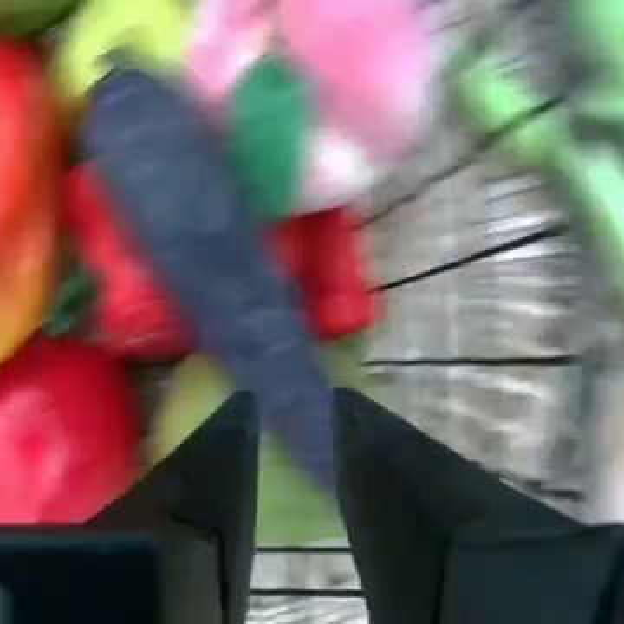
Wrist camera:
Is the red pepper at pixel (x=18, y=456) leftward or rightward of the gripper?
left
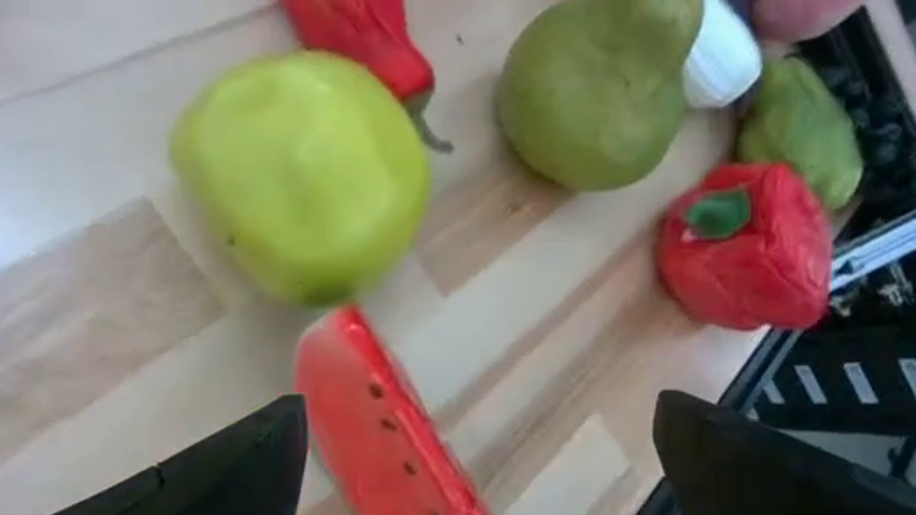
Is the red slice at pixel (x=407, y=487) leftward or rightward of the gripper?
left
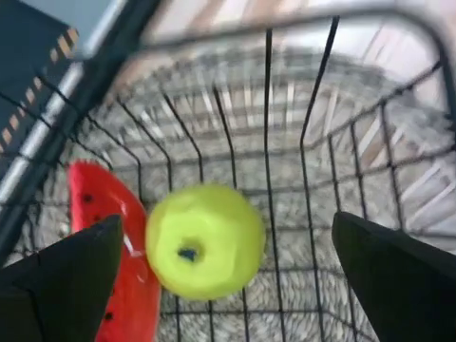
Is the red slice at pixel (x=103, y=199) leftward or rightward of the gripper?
left
